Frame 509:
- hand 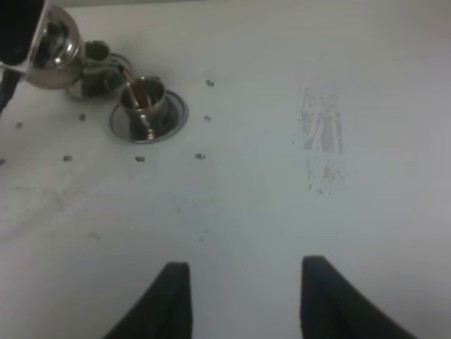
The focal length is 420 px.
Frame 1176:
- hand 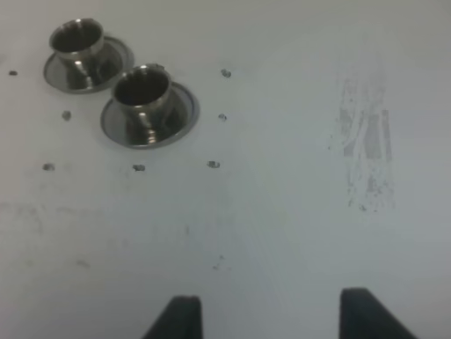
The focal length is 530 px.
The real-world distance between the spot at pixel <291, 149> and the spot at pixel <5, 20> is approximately 43 cm.
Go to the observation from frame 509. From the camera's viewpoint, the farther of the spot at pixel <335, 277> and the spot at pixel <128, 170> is the spot at pixel <128, 170>.
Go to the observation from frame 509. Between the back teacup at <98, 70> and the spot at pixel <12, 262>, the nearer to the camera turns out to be the spot at pixel <12, 262>.
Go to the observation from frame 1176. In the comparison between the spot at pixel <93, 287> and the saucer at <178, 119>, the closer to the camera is the spot at pixel <93, 287>.
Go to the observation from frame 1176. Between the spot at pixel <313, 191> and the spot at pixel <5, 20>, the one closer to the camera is the spot at pixel <313, 191>.
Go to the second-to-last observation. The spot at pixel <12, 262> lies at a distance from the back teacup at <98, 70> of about 27 cm.
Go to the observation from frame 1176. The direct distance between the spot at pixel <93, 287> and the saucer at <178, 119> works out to 19 cm.
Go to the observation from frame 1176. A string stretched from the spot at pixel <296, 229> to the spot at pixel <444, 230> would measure 12 cm.
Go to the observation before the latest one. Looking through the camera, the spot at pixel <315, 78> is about 56 cm away.
